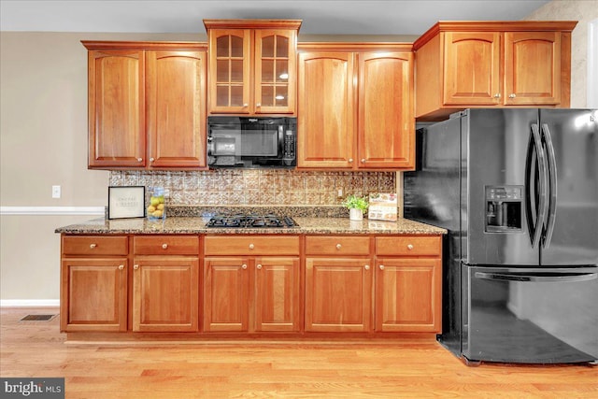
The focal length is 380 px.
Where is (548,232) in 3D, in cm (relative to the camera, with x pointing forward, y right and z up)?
(233, 152, -20)

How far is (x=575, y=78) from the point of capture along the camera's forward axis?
267cm

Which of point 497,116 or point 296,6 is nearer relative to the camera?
point 497,116

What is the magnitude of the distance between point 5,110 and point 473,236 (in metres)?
3.93

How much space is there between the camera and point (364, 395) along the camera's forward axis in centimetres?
208

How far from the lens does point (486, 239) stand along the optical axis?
7.84 feet

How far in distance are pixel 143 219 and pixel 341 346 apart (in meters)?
1.84

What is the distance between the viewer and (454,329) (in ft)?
8.35

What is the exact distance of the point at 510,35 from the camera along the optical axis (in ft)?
8.75

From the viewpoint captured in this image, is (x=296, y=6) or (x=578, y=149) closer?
(x=578, y=149)

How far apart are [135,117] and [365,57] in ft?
6.02

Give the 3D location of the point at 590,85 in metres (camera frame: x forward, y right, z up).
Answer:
(2.57, 1.95, 0.76)

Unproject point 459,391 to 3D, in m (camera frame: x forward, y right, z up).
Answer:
(2.14, 0.89, -1.07)

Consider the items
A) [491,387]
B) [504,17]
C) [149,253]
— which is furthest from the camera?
[504,17]

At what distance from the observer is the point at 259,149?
2945 millimetres

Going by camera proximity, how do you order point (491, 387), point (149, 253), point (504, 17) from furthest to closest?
point (504, 17) → point (149, 253) → point (491, 387)

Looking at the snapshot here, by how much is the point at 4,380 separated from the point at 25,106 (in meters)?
2.33

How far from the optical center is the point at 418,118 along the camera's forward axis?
3023mm

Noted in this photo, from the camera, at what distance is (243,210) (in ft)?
10.9

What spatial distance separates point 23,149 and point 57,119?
0.39m

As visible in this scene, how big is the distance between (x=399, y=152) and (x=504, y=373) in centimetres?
164

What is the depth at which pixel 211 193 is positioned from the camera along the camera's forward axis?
333 cm
